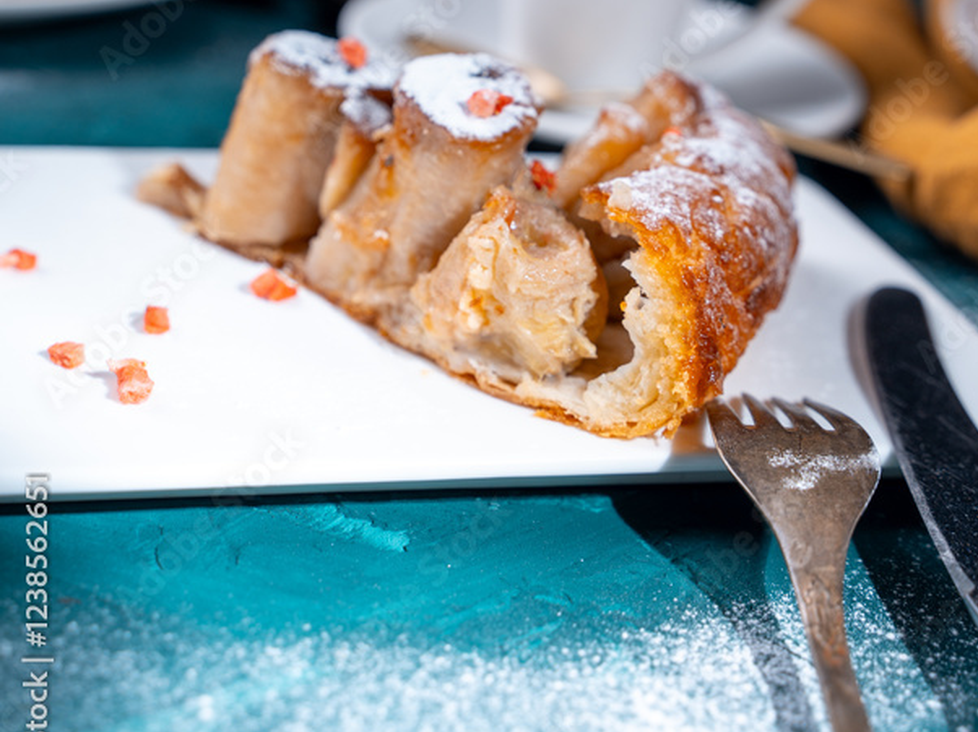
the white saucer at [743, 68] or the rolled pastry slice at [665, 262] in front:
the rolled pastry slice
